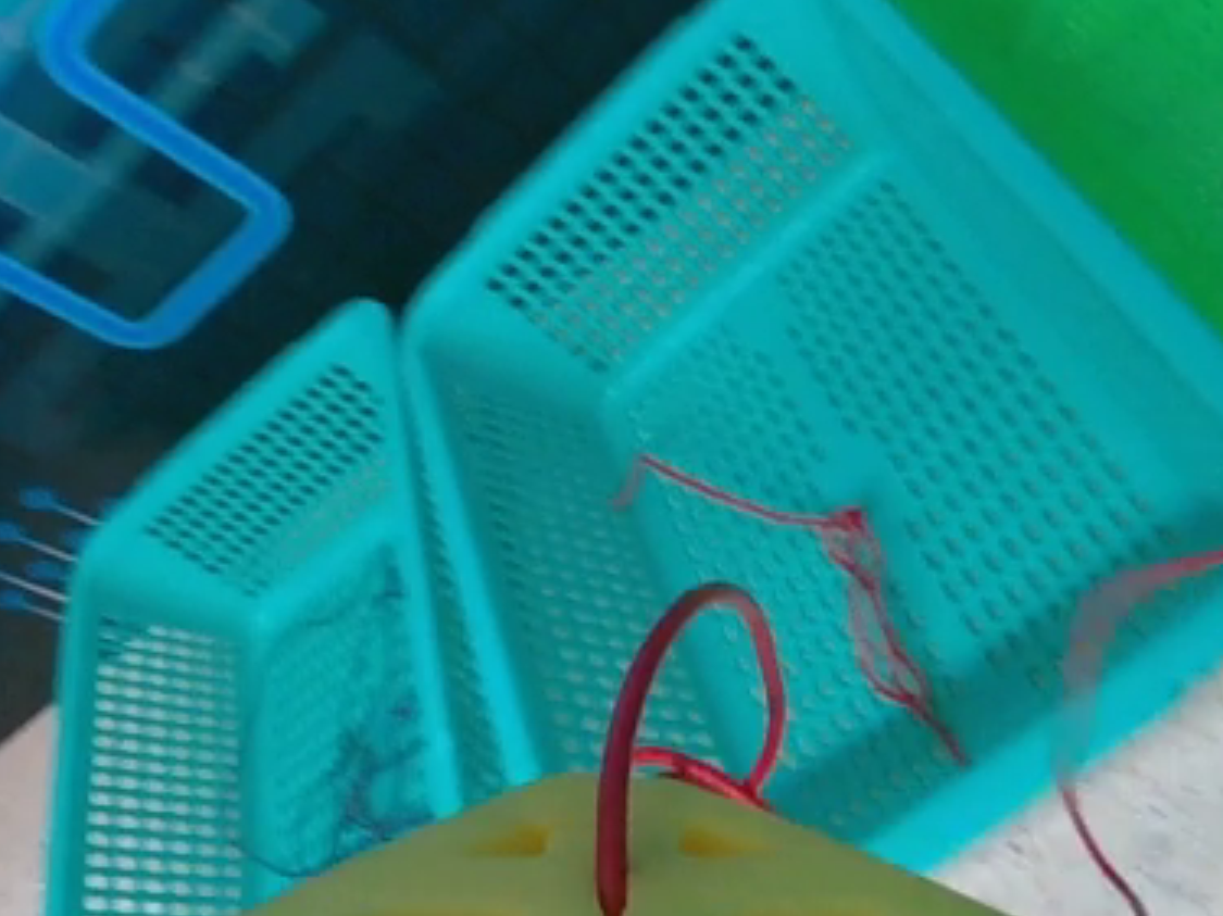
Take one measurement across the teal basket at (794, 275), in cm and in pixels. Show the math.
Real span ≈ 26.4 cm
Opposite edges: (502, 768), (1082, 204)
Span in pixels = √((1082 - 502)² + (768 - 204)²) = 809 px
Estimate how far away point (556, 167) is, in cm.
57.2
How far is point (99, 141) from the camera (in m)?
0.591
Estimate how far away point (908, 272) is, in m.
0.546
